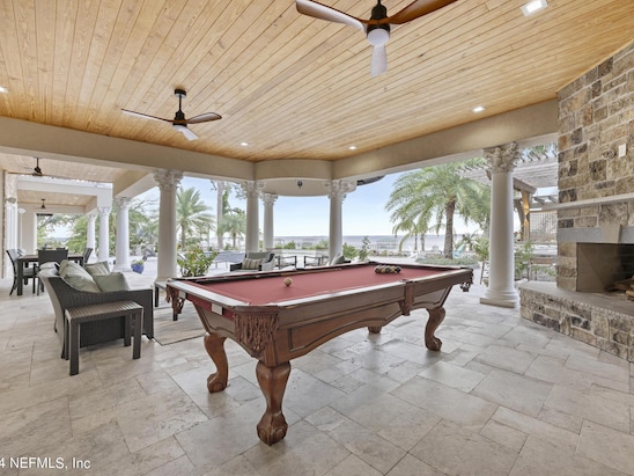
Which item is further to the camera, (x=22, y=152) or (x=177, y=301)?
(x=22, y=152)

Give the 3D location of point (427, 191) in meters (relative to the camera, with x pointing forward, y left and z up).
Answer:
(11.26, -4.07, 1.70)

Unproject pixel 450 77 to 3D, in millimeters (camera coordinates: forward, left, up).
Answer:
(3932, -1726, 2068)

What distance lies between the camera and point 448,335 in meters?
4.04

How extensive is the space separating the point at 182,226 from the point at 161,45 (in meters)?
14.8

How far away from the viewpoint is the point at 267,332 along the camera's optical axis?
1.83 metres

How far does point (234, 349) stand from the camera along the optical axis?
3686 mm

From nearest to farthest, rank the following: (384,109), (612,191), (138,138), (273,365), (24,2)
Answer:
(273,365), (24,2), (612,191), (384,109), (138,138)

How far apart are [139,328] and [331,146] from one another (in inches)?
216

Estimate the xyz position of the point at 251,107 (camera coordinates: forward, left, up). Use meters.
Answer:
(5.00, 1.02, 2.07)

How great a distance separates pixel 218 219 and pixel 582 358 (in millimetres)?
17118

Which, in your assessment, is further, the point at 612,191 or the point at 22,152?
the point at 22,152

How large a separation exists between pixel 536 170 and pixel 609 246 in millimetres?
4038

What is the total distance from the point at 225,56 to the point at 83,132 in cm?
436

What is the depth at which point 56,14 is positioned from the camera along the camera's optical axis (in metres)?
2.96

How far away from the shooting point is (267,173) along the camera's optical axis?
8.53 m

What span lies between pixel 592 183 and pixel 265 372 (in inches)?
183

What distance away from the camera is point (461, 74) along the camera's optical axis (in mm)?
3867

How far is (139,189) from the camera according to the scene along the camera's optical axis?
10.4 meters

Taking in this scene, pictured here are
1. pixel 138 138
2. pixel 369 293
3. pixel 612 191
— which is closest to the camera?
pixel 369 293

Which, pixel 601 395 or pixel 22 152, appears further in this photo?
pixel 22 152

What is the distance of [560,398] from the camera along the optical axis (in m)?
2.41

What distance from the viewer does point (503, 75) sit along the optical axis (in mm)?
3880
